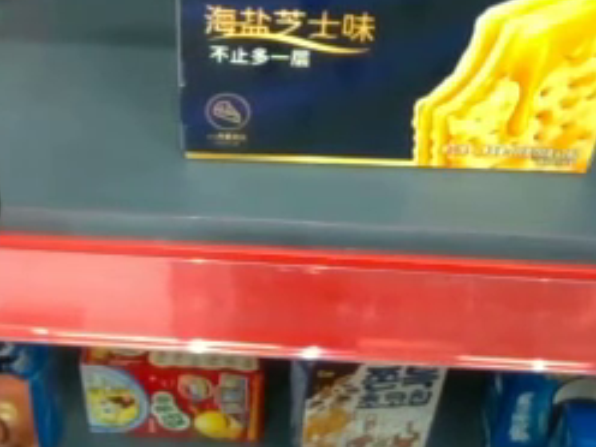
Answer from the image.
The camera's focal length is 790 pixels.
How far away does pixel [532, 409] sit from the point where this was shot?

0.642 meters

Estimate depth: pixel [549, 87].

0.280 meters

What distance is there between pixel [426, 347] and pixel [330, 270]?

0.046 meters

